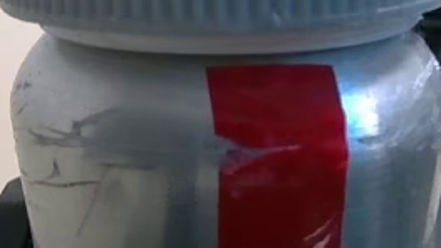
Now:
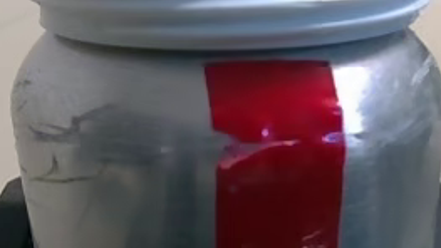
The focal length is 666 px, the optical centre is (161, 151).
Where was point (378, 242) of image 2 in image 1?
on the gripper
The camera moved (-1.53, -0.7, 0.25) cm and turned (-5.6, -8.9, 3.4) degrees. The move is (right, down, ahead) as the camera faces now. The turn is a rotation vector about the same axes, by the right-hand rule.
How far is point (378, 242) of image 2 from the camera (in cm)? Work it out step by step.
Match in image 1: it moves with the camera, so can't triangulate
Estimated depth ≈ 7.2 cm
